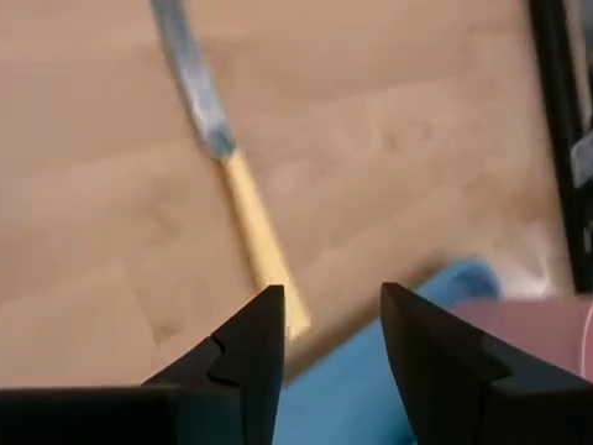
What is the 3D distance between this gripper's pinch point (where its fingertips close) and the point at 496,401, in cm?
5.8

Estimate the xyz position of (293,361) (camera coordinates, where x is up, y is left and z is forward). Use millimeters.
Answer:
(-89, 2, 255)

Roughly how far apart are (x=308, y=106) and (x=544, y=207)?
43.0 cm

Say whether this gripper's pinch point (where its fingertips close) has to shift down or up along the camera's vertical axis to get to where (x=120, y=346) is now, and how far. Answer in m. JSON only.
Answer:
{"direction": "down", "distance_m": 0.039}

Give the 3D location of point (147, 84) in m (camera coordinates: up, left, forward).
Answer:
(0.071, 0.077, 0.206)

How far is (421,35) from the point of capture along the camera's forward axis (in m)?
0.387

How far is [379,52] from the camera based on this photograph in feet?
1.123

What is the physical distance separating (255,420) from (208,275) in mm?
160

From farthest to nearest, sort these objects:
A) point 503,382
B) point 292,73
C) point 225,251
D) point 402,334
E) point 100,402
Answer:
point 292,73, point 225,251, point 402,334, point 503,382, point 100,402

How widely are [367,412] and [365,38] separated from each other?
0.293 m

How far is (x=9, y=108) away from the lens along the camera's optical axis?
16.7cm

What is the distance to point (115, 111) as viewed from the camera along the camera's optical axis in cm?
19.5

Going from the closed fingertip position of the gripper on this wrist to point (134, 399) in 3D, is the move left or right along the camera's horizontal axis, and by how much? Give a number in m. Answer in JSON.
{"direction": "left", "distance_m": 0.023}

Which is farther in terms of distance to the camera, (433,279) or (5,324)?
(433,279)

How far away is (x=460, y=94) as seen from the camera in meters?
0.431

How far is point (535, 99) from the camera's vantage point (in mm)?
558

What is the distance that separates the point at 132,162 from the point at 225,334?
0.150m

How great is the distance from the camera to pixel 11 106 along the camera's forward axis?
0.167m

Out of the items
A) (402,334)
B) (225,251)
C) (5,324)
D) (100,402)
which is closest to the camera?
(100,402)

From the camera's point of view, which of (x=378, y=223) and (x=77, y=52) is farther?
(x=378, y=223)

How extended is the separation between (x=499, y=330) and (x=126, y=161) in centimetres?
28.3

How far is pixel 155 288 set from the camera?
0.202 m

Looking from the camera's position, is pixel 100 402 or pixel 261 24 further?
pixel 261 24

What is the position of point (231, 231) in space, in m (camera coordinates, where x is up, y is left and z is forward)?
(-0.005, 0.038, 0.234)

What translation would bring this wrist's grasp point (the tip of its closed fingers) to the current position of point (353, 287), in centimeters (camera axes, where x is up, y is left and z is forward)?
(-2.8, -3.4, 19.0)

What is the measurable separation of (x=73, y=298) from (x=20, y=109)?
0.279 ft

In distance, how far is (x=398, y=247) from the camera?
0.340 m
